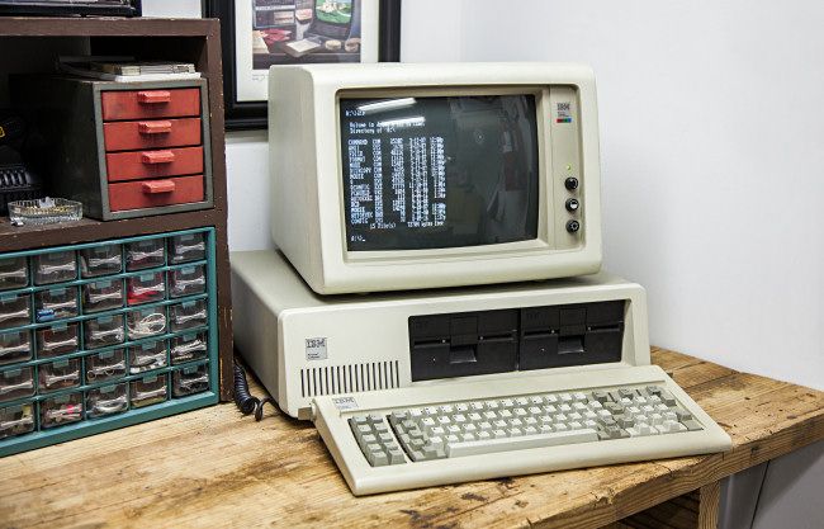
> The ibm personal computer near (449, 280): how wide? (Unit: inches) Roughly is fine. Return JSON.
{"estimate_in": 20}
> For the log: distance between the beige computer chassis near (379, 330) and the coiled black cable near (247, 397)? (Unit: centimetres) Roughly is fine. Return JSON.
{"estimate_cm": 20}
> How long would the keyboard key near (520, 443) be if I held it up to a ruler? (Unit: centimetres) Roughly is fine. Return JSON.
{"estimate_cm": 18}
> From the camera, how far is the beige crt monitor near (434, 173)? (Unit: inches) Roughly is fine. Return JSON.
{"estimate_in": 81}
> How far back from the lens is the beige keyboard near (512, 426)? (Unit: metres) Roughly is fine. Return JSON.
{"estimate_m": 1.92}
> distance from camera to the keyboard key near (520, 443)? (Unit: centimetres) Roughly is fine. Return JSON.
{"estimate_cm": 189}
